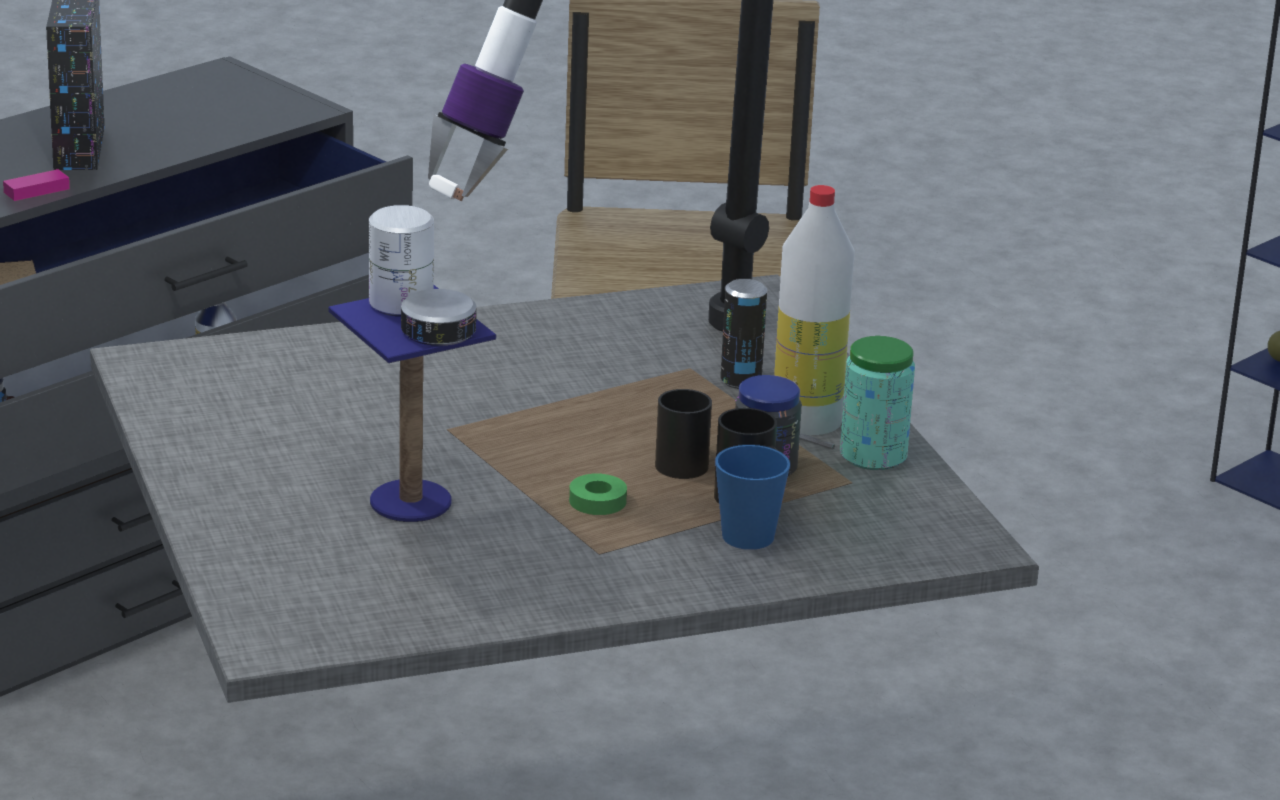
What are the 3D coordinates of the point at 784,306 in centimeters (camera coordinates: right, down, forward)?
(17.7, -11.4, 378.7)

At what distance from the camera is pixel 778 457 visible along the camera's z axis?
141.14 inches

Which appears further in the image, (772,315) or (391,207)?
(772,315)

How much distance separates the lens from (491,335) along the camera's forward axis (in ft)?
11.524

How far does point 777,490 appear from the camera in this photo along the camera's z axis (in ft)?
11.630

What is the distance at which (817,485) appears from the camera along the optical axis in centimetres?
372.2

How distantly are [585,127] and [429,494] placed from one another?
1749 millimetres

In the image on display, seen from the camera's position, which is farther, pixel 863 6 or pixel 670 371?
pixel 863 6

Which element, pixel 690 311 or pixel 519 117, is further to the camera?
pixel 519 117

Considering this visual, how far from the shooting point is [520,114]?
7000mm

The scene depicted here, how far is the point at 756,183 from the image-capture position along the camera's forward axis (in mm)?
4021

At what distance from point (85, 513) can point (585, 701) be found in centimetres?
82.0

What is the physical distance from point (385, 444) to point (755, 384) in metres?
0.459

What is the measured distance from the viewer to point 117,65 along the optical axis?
282.59 inches

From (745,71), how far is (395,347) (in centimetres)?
72.3

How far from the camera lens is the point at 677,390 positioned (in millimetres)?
3738

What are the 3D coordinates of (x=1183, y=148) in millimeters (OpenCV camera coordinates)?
(1222, -566, 6969)
